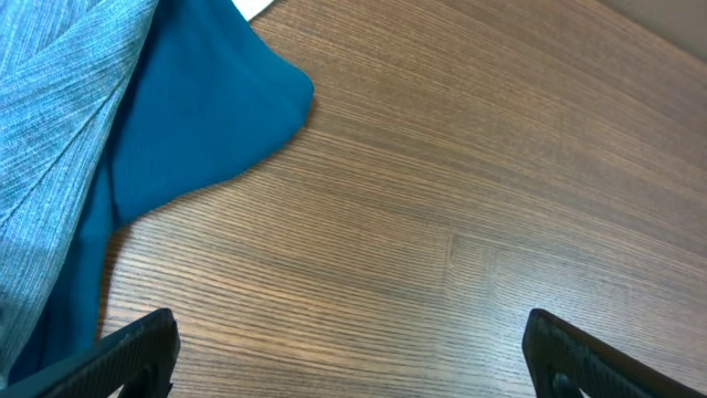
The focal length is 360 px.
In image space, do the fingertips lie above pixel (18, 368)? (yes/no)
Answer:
Yes
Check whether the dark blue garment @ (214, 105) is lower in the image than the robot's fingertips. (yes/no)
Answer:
No
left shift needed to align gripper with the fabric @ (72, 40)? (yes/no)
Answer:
Yes
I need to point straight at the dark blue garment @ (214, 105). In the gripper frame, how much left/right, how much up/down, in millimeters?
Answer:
Left by 78 mm and up by 31 mm
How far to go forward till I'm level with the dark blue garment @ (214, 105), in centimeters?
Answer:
13.2 cm
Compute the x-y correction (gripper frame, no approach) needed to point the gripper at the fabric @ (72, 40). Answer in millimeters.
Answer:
Left by 127 mm and up by 66 mm
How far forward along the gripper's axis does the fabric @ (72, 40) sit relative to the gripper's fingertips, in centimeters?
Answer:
10.5 cm
